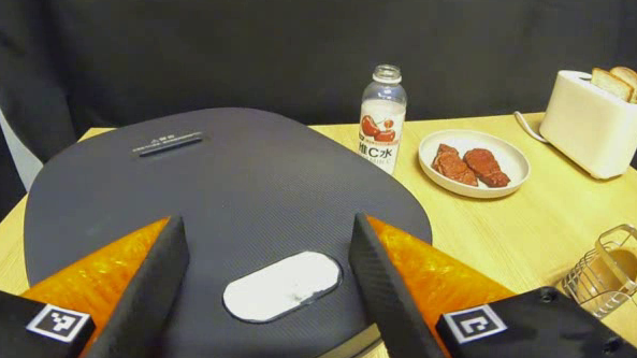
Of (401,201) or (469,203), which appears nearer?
(401,201)

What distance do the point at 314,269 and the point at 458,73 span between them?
2.317 ft

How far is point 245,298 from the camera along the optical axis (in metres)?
0.136

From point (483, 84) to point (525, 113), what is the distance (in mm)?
196

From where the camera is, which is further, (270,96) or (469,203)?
(270,96)

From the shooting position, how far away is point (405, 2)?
58.0 cm

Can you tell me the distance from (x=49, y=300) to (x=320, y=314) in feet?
0.328

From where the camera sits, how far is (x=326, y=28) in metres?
0.601

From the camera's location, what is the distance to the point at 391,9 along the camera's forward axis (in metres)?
0.587

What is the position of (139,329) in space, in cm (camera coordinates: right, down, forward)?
(-5.2, 5.8, 8.9)

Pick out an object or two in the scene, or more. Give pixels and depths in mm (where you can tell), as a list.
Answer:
- white toaster (593, 124)
- dark grey rice cooker (222, 194): 189 mm
- pale oval button (281, 285): 142 mm
- wooden table (523, 226): 418 mm
- small bottle (381, 118): 442 mm
- wire chopstick holder (604, 274)

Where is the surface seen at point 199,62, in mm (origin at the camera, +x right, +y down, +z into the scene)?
(-239, -260, 622)

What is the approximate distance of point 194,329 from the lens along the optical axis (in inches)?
4.80

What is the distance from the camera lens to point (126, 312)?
86 millimetres

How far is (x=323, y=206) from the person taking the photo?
0.609 ft

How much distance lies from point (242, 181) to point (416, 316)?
13.7cm

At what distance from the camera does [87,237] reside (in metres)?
0.150
